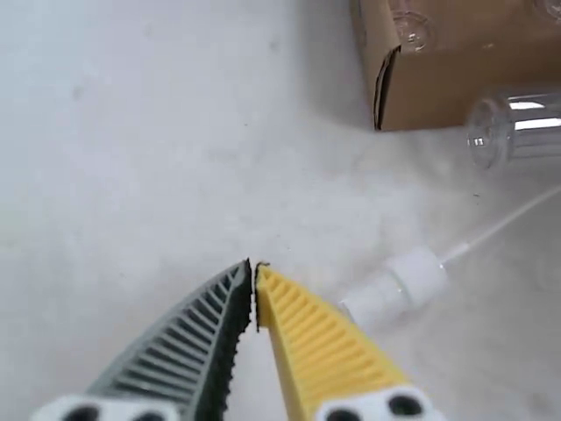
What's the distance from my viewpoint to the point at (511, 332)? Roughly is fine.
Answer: Around 6 inches.
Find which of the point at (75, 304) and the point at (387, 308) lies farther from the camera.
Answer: That would be the point at (75, 304).
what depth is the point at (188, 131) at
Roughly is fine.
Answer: Its depth is about 9 inches.
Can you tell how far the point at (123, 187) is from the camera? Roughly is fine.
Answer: The point at (123, 187) sits about 9 inches away.
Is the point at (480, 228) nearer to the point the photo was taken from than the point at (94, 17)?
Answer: Yes.
